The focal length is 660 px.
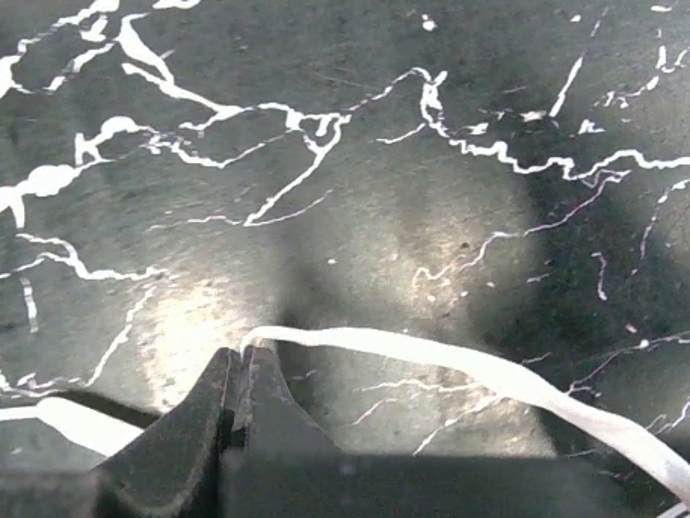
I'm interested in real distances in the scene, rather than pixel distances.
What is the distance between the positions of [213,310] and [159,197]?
37 millimetres

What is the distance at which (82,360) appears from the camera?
0.188 m

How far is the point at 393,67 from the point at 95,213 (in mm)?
95

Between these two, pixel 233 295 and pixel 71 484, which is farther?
pixel 233 295

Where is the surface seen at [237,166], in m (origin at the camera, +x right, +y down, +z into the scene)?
(-0.031, -0.026, 0.187)

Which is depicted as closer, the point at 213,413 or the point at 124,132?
the point at 213,413

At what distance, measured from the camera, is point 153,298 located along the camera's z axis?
0.188 meters

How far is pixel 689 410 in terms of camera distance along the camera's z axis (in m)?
0.189

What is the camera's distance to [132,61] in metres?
0.187

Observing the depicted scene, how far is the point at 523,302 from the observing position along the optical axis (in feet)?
0.617

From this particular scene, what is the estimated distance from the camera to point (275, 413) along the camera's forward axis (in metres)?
0.098

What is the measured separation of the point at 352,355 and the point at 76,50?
0.120 m

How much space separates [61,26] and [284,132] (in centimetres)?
7.3

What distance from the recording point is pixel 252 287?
0.616 feet

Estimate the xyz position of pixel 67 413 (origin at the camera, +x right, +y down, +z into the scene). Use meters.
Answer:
(-0.082, 0.046, 0.185)

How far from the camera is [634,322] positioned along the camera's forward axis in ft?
0.618

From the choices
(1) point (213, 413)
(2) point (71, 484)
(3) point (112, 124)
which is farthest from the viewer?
(3) point (112, 124)

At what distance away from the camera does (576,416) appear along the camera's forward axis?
0.188 metres

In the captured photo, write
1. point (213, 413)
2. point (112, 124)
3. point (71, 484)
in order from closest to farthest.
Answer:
point (71, 484) → point (213, 413) → point (112, 124)

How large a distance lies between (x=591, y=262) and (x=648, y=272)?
0.051 ft

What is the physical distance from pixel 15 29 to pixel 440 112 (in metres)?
0.126

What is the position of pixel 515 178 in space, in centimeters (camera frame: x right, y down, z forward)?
(4.7, -2.2, 18.8)
